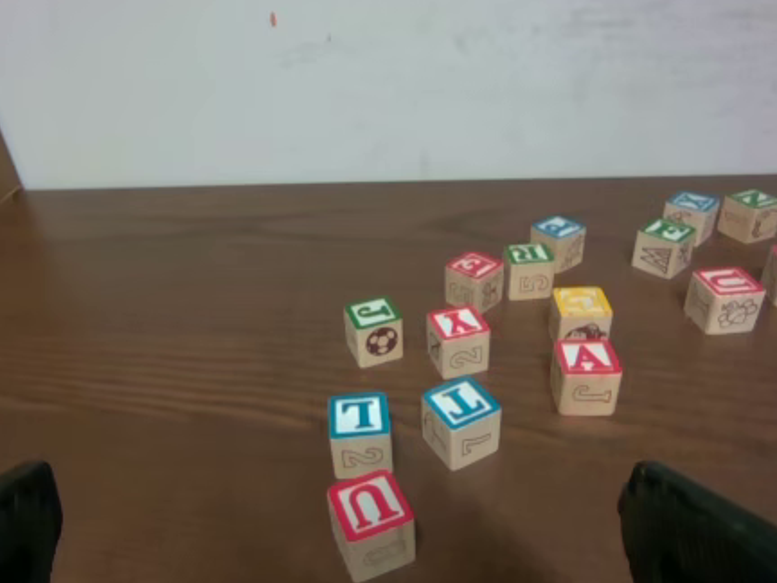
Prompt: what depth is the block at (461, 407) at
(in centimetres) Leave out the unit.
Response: 29.3

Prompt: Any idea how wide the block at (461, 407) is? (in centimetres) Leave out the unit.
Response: 4.2

